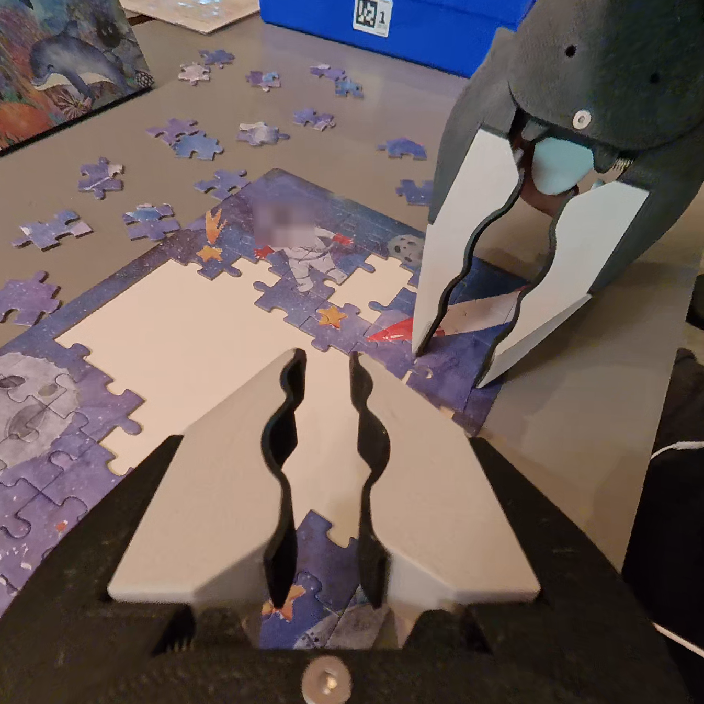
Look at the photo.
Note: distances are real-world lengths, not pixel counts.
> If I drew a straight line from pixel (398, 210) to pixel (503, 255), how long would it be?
3.2 inches
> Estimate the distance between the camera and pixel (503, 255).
11.8 inches
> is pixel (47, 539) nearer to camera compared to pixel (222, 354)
yes
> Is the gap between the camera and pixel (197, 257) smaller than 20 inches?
yes
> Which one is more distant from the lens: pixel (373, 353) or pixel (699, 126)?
pixel (373, 353)
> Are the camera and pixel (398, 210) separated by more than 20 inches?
no
